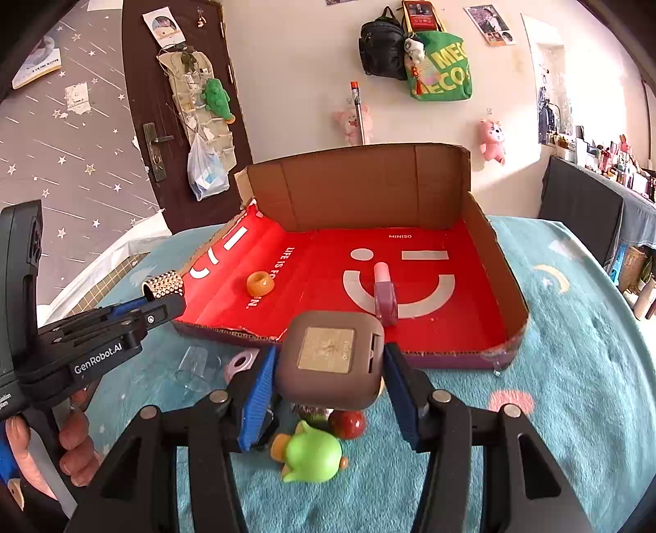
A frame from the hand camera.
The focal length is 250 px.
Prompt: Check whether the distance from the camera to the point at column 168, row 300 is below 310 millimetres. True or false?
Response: true

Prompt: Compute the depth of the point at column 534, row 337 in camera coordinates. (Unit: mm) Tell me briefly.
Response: Its depth is about 188 millimetres.

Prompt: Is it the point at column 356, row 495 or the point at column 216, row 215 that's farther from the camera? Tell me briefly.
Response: The more distant is the point at column 216, row 215.

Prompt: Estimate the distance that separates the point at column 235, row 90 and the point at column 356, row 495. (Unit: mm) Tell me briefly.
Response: That's roughly 1740 millimetres.

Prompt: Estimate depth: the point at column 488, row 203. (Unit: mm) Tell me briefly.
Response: Estimated at 1224 millimetres.

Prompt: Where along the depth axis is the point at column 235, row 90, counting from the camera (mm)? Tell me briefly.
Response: About 1104 millimetres from the camera.

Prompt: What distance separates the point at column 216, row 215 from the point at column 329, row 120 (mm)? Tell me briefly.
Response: Approximately 794 millimetres.

